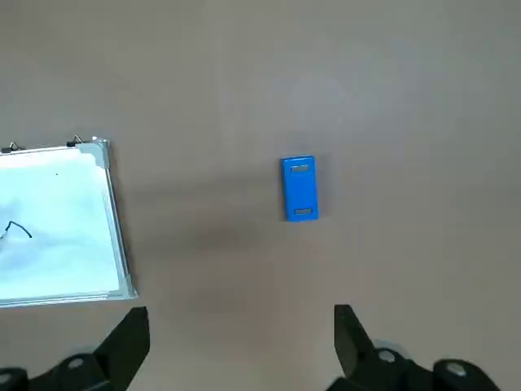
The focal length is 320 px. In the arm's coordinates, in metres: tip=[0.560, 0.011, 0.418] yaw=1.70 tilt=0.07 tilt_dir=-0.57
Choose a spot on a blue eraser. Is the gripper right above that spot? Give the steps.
Blue eraser: at (299, 177)
Spot straight below the gripper: (268, 188)
Gap right in the picture ~ 0.052 m
Gap up in the picture ~ 0.023 m
Picture right, in the arm's axes = (cos(yaw), sin(yaw)) = (cos(1.70), sin(1.70)) = (-0.129, 0.992)
Picture up, in the arm's axes = (-sin(yaw), cos(yaw)) = (-0.992, -0.129)
Move = gap right * picture right + gap up * picture up = 0.052 * (-0.129, 0.992) + 0.023 * (-0.992, -0.129) = (-0.030, 0.049) m
New position = tip + move = (0.560, 0.011) + (-0.030, 0.049) = (0.530, 0.060) m
Length of the move = sqrt((-0.030)**2 + 0.049**2) = 0.057 m
Lined up (within 0.02 m)? 0.057 >= 0.02, so no
